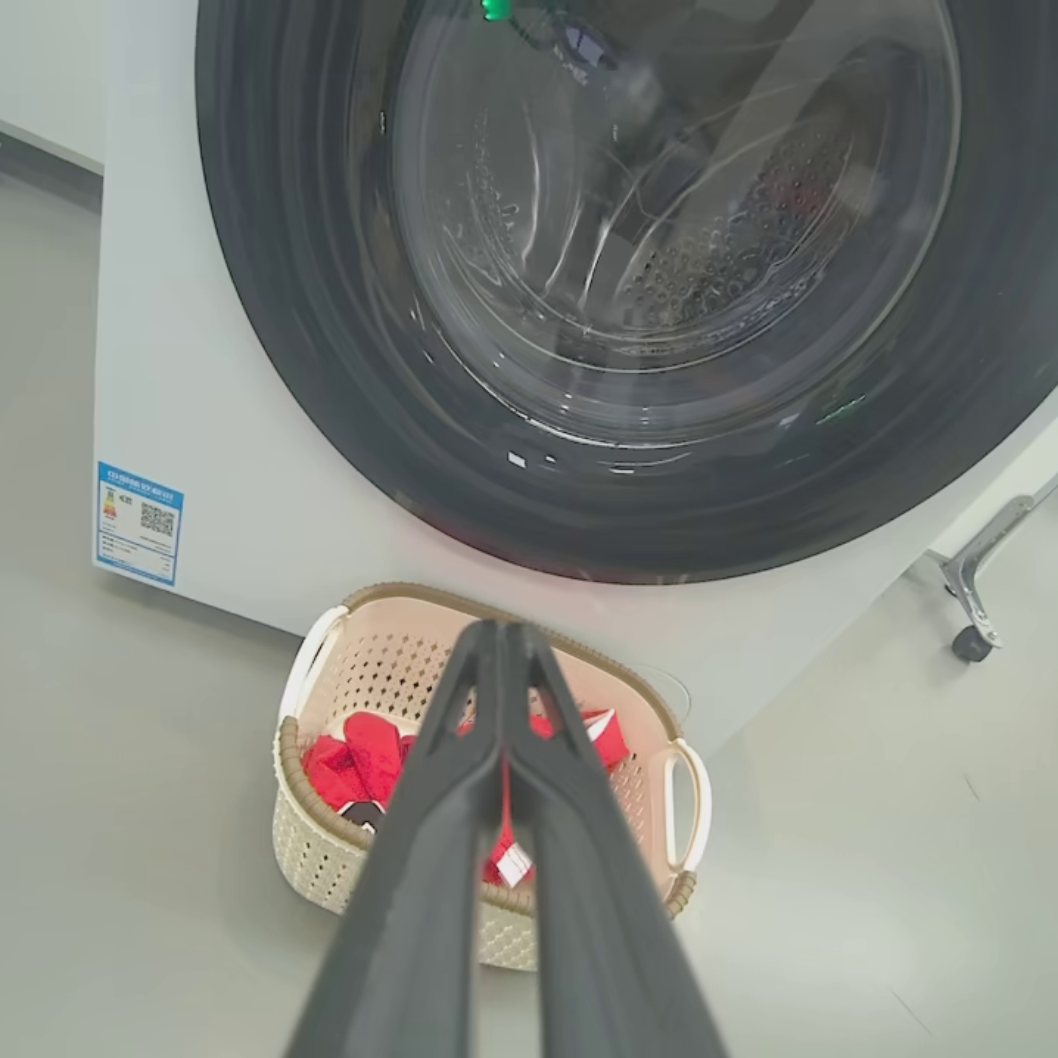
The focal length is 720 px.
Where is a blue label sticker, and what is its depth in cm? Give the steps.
Position in the image: (139, 525)
Endpoints: (95, 520), (180, 528)
Size in the image = sqrt((180 - 95)^2 + (528 - 520)^2) = 85 px
Physical size: about 6.9 cm
Depth = focal length * physical size / size in the image = 720 * 6.9 / 85 = 58.4 cm
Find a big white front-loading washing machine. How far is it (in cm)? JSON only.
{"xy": [211, 444], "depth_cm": 50.1}
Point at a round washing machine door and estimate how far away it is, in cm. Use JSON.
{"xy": [316, 323], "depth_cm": 41.6}
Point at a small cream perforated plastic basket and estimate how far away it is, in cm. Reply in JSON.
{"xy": [305, 864], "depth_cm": 40.3}
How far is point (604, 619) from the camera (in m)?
0.56
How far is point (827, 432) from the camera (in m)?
0.42
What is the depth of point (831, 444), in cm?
41.8
